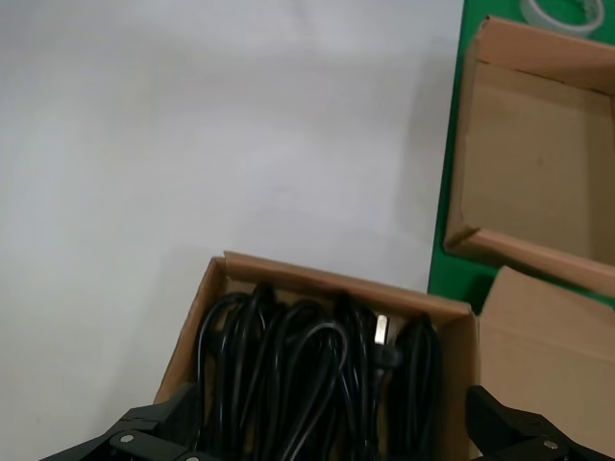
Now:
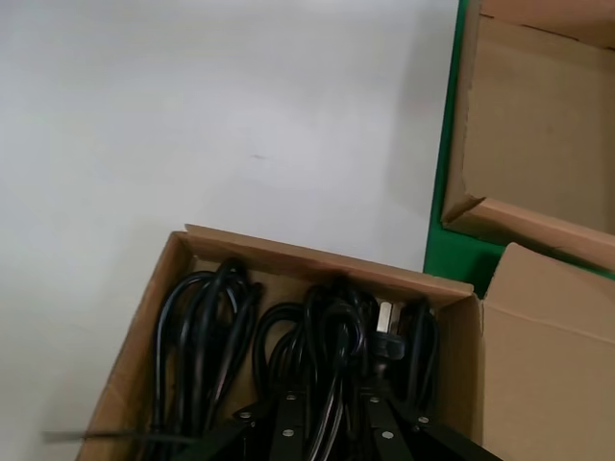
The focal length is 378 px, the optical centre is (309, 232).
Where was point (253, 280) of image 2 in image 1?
[278, 299]
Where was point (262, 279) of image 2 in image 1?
[286, 298]
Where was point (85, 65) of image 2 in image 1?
[128, 107]
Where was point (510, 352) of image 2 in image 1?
[503, 363]
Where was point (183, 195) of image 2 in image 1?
[215, 223]
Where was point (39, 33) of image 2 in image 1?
[89, 78]
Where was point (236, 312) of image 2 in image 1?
[265, 329]
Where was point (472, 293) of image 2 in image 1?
[469, 311]
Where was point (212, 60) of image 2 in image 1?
[239, 101]
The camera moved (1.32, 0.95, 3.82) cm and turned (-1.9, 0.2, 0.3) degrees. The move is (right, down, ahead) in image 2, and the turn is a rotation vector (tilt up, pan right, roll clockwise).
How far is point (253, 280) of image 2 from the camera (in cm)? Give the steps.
Match in image 1: (278, 299)
Lens distortion: small
With the camera's turn undone = (278, 299) rotated by (1.9, -0.2, -0.3) degrees = (277, 286)
Shift in x = 277 - 253 = 24 px
Pixels from centre = 277 - 309 = -32 px
Depth = (focal length * move right - pixels from centre * move ahead) / shift = (378 * 1.32 - (-32) * 3.82) / 24 = (498.96 - (-122.24)) / 24 = 621.2 / 24 = 25.9 cm
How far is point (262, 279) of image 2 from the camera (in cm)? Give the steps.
Match in image 1: (286, 298)
Lens distortion: small
With the camera's turn undone = (286, 298) rotated by (1.9, -0.2, -0.3) degrees = (285, 285)
Shift in x = 285 - 262 = 23 px
Pixels from centre = 285 - 309 = -24 px
Depth = (focal length * move right - pixels from centre * move ahead) / shift = (378 * 1.32 - (-24) * 3.82) / 23 = (498.96 - (-91.68)) / 23 = 590.64 / 23 = 25.7 cm
